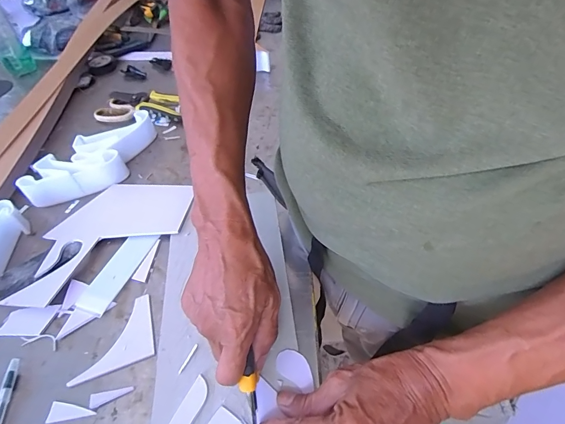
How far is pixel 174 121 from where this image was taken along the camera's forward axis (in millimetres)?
627

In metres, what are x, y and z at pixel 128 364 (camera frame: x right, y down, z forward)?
(-0.153, 0.150, 0.355)

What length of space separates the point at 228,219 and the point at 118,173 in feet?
1.026

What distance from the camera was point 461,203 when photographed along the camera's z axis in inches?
8.06

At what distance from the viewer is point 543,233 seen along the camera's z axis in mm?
213

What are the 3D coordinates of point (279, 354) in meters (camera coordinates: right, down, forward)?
(-0.003, 0.137, 0.344)

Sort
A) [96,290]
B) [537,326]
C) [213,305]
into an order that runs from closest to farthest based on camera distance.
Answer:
[537,326] → [213,305] → [96,290]

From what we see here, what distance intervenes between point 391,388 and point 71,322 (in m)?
0.334

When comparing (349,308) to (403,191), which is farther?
(349,308)

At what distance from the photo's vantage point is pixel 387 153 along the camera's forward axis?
0.704 ft

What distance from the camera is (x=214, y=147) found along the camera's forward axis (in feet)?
1.023

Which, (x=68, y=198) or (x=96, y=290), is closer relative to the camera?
(x=96, y=290)

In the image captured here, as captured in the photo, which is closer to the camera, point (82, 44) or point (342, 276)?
point (342, 276)

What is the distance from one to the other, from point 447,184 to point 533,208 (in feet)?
0.162

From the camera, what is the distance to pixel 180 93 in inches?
12.95

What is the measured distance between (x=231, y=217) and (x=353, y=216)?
11.1 centimetres

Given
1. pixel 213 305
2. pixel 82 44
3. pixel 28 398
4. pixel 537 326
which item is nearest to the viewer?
pixel 537 326

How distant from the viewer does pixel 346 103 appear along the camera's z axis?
0.227 meters

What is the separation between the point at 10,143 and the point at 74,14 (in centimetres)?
64.0

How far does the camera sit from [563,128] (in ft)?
0.552

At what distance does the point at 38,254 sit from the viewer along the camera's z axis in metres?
0.449

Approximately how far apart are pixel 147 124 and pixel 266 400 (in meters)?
0.460

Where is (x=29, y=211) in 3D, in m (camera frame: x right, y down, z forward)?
(-0.359, 0.000, 0.509)
